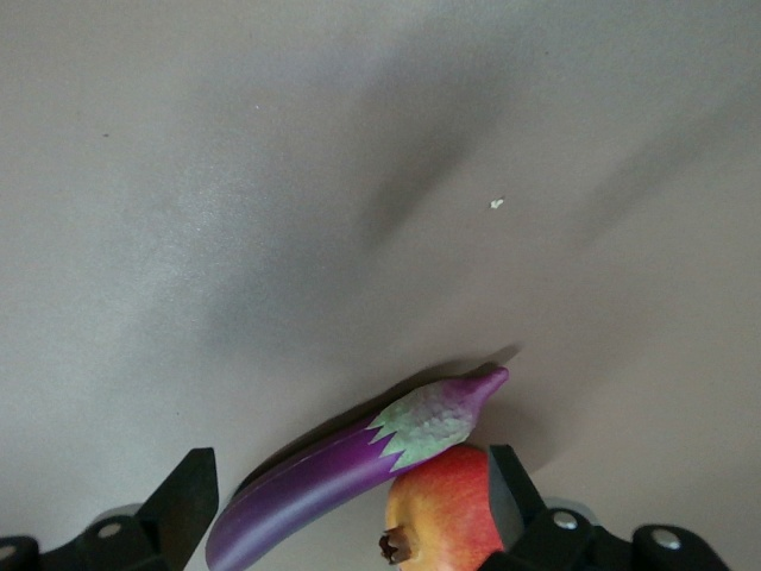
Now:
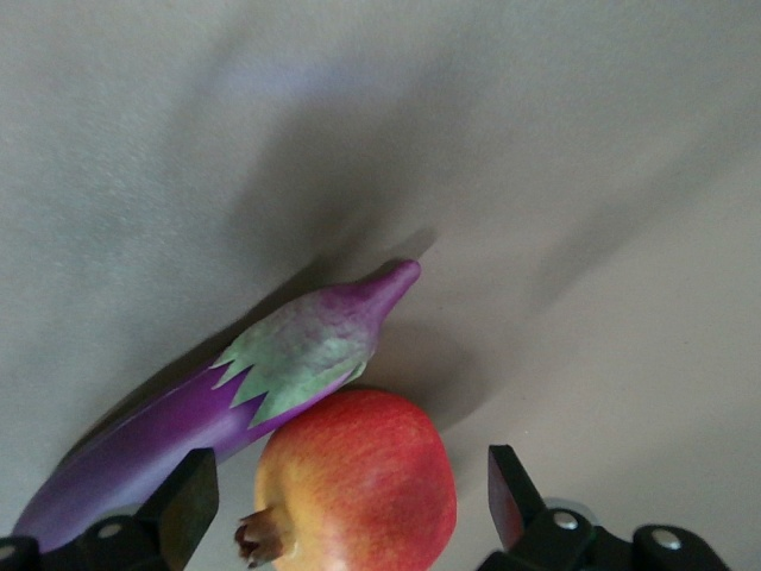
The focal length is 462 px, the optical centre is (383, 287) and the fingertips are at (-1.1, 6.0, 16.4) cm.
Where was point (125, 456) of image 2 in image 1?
[304, 481]
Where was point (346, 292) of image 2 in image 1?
[458, 385]
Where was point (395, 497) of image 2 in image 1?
[487, 527]
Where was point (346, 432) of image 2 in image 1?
[454, 480]
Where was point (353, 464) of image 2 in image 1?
[460, 502]
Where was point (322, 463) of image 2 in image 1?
[439, 499]
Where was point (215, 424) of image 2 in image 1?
[368, 466]
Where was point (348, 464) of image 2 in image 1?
[457, 502]
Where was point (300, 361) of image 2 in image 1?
[428, 431]
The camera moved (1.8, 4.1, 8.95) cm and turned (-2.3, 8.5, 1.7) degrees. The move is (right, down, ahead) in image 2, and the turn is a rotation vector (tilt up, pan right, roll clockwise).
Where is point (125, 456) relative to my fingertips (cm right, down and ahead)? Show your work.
Match in image 1: (304, 481)
Lens distortion: small
Without the rotation = (304, 481) rotated by (2.3, -8.5, -1.7) degrees = (239, 469)
Disparity in x = 239 - 125 = 114 px
Pixels from centre = 239 - 383 = -144 px
Depth = (focal length · move right - pixels from centre · move ahead) / disparity = (462 · 1.8 - (-144) · 8.95) / 114 = (831.6 - (-1288.8)) / 114 = 2120.4 / 114 = 18.6 cm
Right of the camera = (x - centre x) · depth / focal length = (125 - 383) · 18.6 / 462 = -10.4 cm
Down from the camera = (y - centre y) · depth / focal length = (456 - 287) · 18.6 / 462 = 6.8 cm
Offset = (right, down, depth) - fingertips = (-10.4, 6.8, 18.6) - (-1.1, 6.0, 16.4) = (-9.3, 0.8, 2.2) cm
Would the fingertips close on that exact spot? no
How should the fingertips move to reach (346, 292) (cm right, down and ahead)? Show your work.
Match in image 1: (458, 385)
Lens distortion: small
Without the rotation = (458, 385) rotated by (2.3, -8.5, -1.7) degrees = (391, 363)
Disparity in y = 363 - 292 = 71 px
Pixels from centre = 363 - 287 = 76 px
Depth = (focal length · move down - pixels from centre · move ahead) / disparity = (462 · 4.1 - 76 · 8.95) / 71 = (1894.2 - 680.2) / 71 = 1214 / 71 = 17.1 cm
Right of the camera = (x - centre x) · depth / focal length = (346 - 383) · 17.1 / 462 = -1.4 cm
Down from the camera = (y - centre y) · depth / focal length = (292 - 287) · 17.1 / 462 = 0.2 cm
Offset = (right, down, depth) - fingertips = (-1.4, 0.2, 17.1) - (-1.1, 6.0, 16.4) = (-0.3, -5.8, 0.7) cm
Would the fingertips close on that exact spot? no
